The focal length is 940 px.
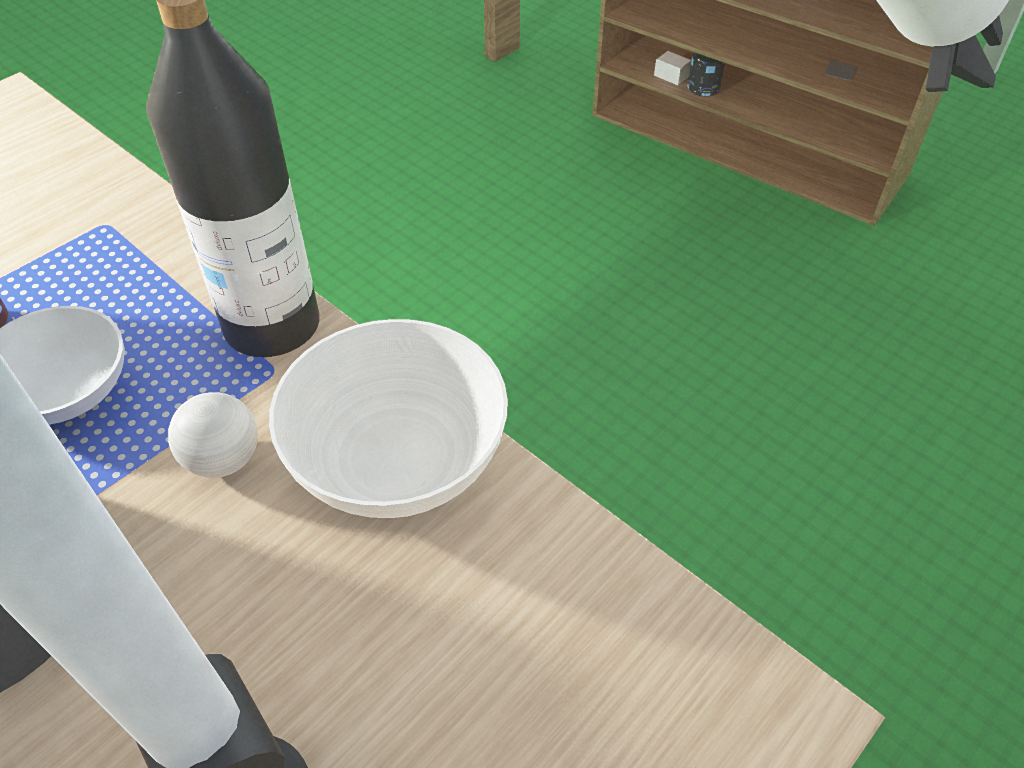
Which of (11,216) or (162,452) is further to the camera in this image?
(11,216)

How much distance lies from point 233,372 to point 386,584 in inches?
10.00

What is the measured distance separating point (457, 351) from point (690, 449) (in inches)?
43.70

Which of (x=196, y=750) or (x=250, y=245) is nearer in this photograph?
(x=196, y=750)

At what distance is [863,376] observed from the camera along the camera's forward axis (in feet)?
6.272

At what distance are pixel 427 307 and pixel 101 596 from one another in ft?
5.654

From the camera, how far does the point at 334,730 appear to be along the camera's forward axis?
620 mm

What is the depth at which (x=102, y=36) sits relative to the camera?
2.748 m

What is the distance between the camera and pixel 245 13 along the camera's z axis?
111.54 inches

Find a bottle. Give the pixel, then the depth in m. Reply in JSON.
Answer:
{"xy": [231, 184], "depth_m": 0.688}

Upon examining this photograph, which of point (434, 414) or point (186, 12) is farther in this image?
point (434, 414)

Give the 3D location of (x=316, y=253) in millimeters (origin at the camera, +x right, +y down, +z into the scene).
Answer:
(-447, -298, 2147)

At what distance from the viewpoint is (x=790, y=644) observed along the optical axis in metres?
1.541

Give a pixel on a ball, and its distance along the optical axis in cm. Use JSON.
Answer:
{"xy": [213, 435], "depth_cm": 70.2}

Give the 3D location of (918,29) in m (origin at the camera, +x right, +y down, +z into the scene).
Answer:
(0.193, -0.168, 0.446)

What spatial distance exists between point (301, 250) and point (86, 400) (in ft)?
0.687

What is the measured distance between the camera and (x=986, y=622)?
1566mm

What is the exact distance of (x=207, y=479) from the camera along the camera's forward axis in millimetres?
747

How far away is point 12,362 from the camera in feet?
2.641
